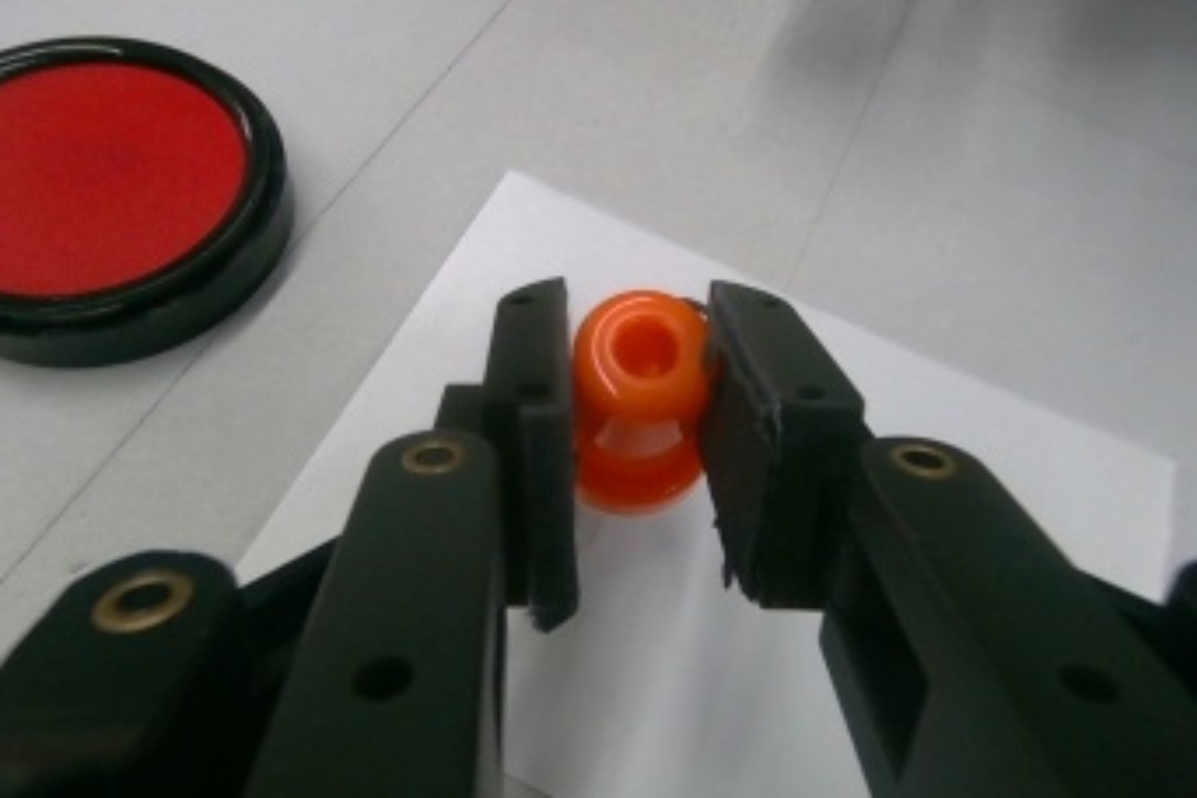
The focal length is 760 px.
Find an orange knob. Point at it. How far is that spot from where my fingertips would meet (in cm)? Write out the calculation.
Where the fingertips would meet: at (618, 387), depth ≈ 10.8 cm
Orange knob: at (642, 334), depth ≈ 9.8 cm
Forward = object depth − fingertip depth = 9.8 − 10.8 = -1.0 cm
Right of the fingertips ≈ 0.3 cm
Down from the fingertips ≈ -0.6 cm
Straight-line distance = √(forward² + right² + down²) = √((-1.0)² + 0.3² + (-0.6)²) = 1.2 cm
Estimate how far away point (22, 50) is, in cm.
14.4
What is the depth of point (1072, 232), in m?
0.180
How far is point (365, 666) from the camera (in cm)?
4.9
